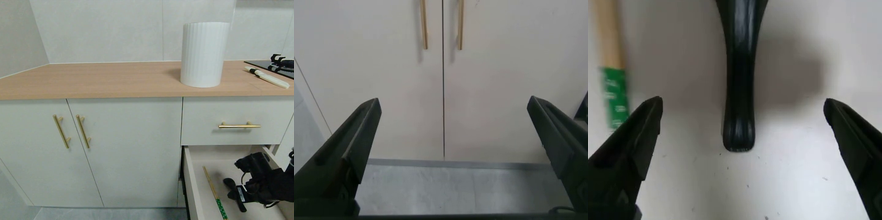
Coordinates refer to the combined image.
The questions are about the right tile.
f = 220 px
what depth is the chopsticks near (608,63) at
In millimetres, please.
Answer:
132 millimetres
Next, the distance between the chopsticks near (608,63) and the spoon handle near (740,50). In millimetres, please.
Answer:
84 millimetres
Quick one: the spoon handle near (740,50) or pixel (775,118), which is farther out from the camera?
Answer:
pixel (775,118)
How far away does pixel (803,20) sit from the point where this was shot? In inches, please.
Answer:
5.6 inches
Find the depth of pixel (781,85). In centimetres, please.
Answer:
15.3 centimetres
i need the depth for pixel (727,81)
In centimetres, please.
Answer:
14.4 centimetres
